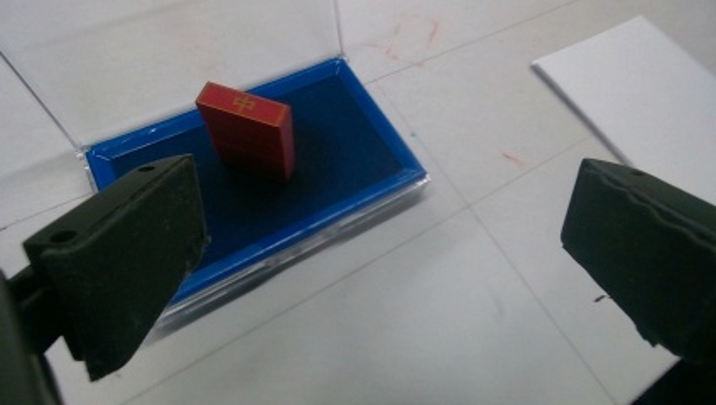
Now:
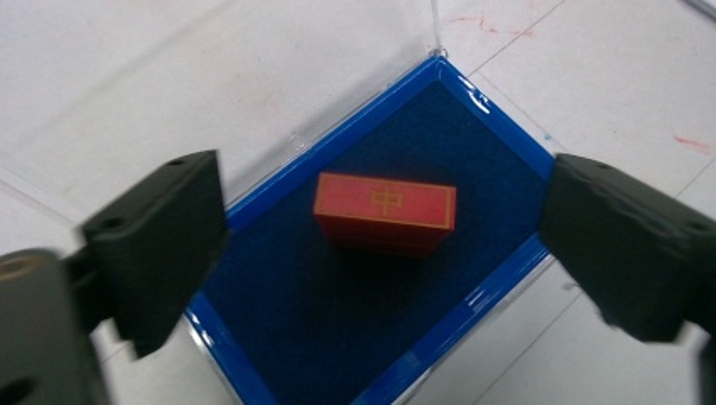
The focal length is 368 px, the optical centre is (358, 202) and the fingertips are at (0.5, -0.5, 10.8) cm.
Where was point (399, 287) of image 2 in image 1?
[262, 201]
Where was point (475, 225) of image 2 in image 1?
[331, 171]
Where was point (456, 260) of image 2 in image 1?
[309, 191]
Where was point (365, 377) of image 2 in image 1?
[219, 254]
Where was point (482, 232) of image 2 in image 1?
[334, 176]
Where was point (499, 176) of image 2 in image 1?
[359, 144]
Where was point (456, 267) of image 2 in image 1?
[308, 196]
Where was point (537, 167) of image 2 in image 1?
[391, 146]
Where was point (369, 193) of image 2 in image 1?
[234, 97]
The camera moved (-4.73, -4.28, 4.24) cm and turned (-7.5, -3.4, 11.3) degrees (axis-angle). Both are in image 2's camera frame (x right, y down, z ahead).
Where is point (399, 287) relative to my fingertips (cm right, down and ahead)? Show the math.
Same point in image 1: (262, 201)
Lens distortion: small
Without the rotation = (262, 201) rotated by (7.5, 3.4, -11.3) degrees = (281, 170)
Shift in x = 281 - 399 = -118 px
Pixels from centre = 281 - 358 = -77 px
Depth = (focal length × move right - pixels from centre × move ahead) / shift = (368 × (-4.73) - (-77) × 4.24) / (-118) = (-1740.64 - (-326.48)) / (-118) = -1414.16 / (-118) = 12.0 cm
Right of the camera = (x - centre x) × depth / focal length = (399 - 358) × 12.0 / 368 = 1.3 cm
Down from the camera = (y - centre y) × depth / focal length = (287 - 202) × 12.0 / 368 = 2.8 cm
From the fingertips = (right, down, depth) - fingertips = (1.3, 2.8, 12.0) - (0.5, -0.5, 10.8) = (0.8, 3.3, 1.2) cm
If I closed now, would that point be between the fingertips? no
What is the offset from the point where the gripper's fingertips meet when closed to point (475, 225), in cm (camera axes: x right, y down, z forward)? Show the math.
Same point in image 1: (331, 171)
Lens distortion: small
Without the rotation = (331, 171) rotated by (7.5, 3.4, -11.3) degrees = (342, 126)
Shift in x = 342 - 475 = -133 px
Pixels from centre = 342 - 358 = -16 px
Depth = (focal length × move right - pixels from centre × move ahead) / shift = (368 × (-4.73) - (-16) × 4.24) / (-133) = (-1740.64 - (-67.84)) / (-133) = -1672.8 / (-133) = 12.6 cm
Right of the camera = (x - centre x) × depth / focal length = (475 - 358) × 12.6 / 368 = 4.0 cm
Down from the camera = (y - centre y) × depth / focal length = (225 - 202) × 12.6 / 368 = 0.8 cm
From the fingertips = (right, down, depth) - fingertips = (4.0, 0.8, 12.6) - (0.5, -0.5, 10.8) = (3.5, 1.3, 1.8) cm
If I closed now, would that point be between the fingertips? maybe
